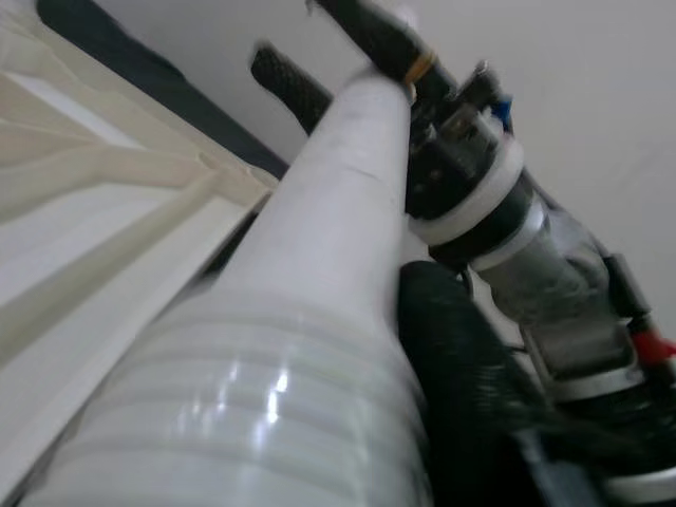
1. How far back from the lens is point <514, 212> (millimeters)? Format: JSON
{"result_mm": 201}
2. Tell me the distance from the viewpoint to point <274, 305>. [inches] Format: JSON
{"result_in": 3.0}
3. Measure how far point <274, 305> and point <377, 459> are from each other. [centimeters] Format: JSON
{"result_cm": 3.0}
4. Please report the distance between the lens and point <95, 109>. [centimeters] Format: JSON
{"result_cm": 44.7}
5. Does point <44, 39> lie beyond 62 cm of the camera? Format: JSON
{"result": false}
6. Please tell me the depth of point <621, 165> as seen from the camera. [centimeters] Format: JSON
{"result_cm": 69.6}
